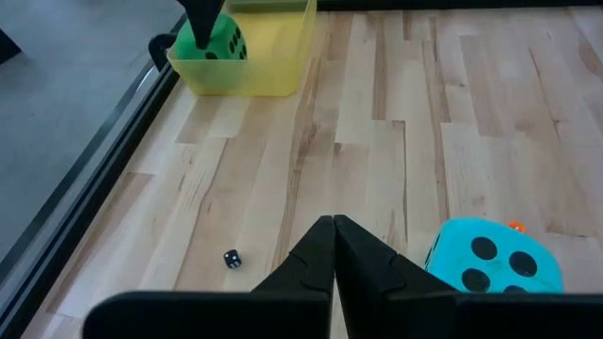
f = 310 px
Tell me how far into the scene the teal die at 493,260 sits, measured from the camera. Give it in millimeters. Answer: Its depth is about 209mm.
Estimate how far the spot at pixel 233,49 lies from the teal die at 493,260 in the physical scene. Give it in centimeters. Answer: About 40.6cm apart.
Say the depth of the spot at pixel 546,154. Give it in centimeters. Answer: Its depth is about 34.4cm.
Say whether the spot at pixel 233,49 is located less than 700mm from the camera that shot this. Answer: yes
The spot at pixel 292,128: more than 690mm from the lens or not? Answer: no
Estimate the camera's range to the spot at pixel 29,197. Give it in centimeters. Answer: The camera is 161.4cm from the spot at pixel 29,197.
